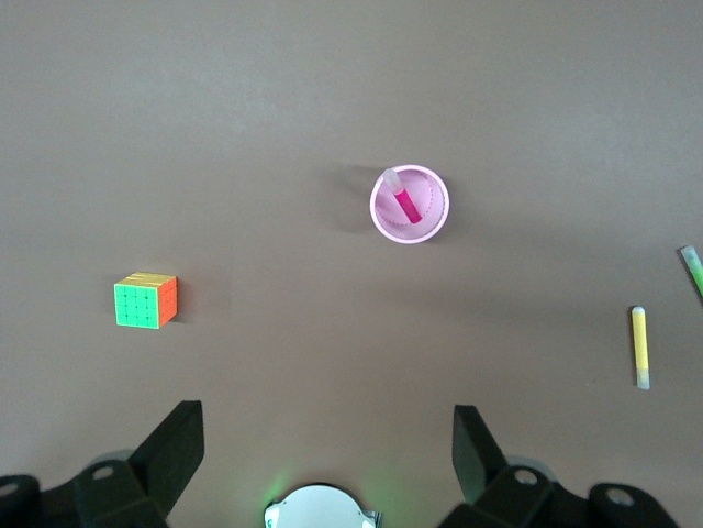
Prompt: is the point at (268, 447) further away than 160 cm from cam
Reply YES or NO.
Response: NO

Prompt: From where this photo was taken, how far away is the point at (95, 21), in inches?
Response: 21.0 in

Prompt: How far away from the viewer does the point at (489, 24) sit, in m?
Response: 0.521 m

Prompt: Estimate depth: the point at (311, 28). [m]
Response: 0.529 m

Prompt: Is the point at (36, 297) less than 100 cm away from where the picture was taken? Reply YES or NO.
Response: YES

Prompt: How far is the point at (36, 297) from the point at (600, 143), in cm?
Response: 83.1 cm

